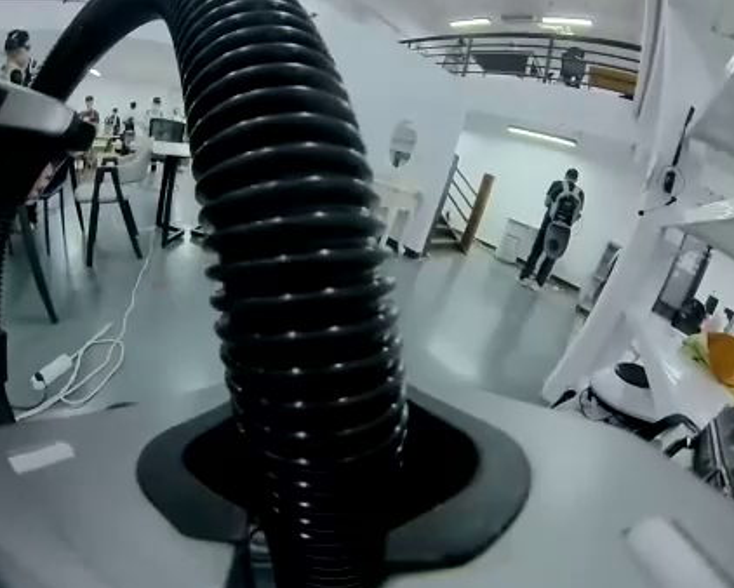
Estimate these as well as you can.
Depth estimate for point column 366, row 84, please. 10 feet
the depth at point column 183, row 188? 10 feet
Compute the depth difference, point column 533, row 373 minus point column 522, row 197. -9 feet
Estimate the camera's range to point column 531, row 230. 13 feet
